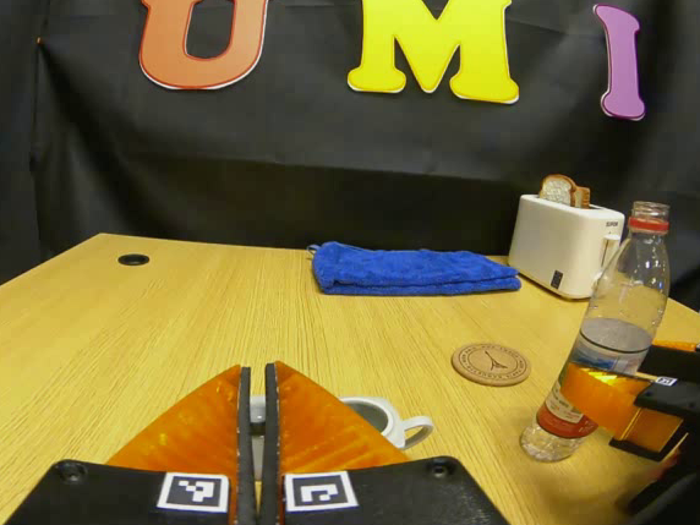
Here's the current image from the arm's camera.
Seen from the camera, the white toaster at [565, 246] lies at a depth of 0.546 meters.
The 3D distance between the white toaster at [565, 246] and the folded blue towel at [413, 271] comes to 0.254 meters.
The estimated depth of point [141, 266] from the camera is 0.523 meters.
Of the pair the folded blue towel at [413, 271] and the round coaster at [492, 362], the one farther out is the folded blue towel.
